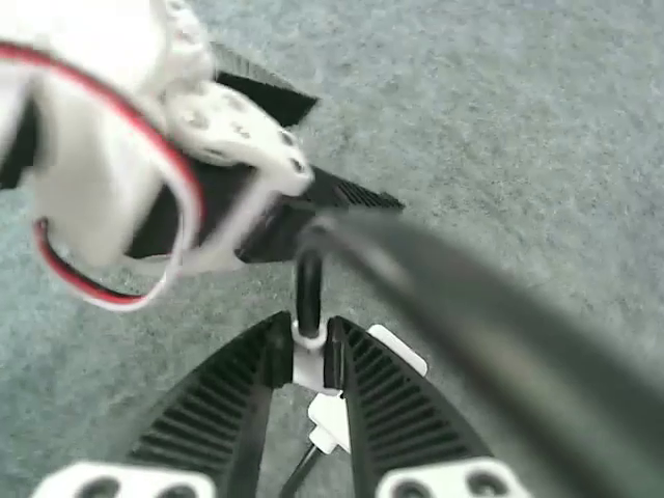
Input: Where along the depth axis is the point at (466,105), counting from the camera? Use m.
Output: 0.274 meters.
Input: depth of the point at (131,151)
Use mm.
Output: Estimated at 86 millimeters.
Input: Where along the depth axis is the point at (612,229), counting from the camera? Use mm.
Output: Roughly 256 millimeters.
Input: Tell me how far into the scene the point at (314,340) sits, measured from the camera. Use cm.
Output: I'd estimate 13.2 centimeters.
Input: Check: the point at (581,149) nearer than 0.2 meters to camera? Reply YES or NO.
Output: NO.
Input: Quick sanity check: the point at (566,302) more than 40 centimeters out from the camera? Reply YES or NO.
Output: NO.
